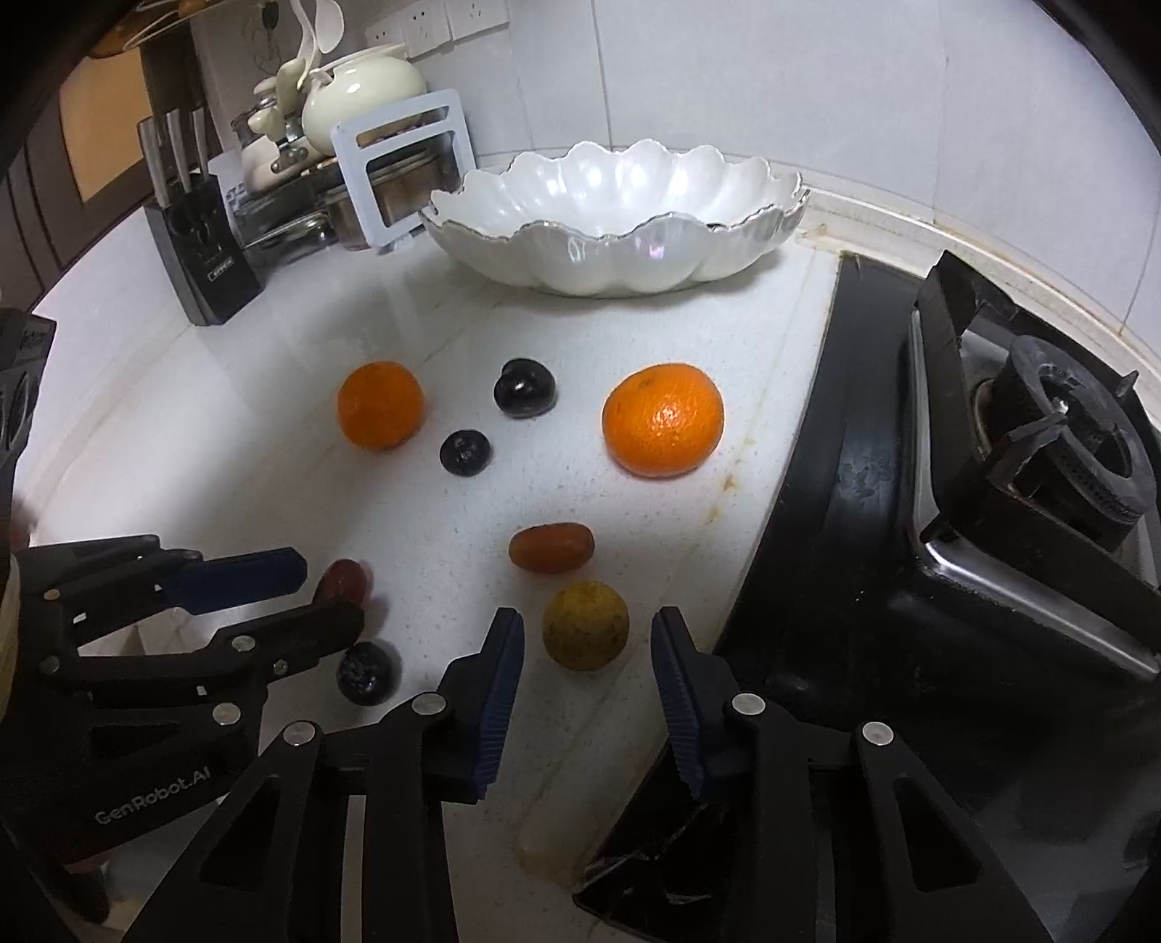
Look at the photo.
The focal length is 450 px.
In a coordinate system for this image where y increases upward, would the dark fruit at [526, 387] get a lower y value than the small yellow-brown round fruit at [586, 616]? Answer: no
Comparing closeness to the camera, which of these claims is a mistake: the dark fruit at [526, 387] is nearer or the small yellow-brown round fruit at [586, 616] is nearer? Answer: the dark fruit is nearer
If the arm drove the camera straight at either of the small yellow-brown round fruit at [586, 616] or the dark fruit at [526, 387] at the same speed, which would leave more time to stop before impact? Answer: the dark fruit
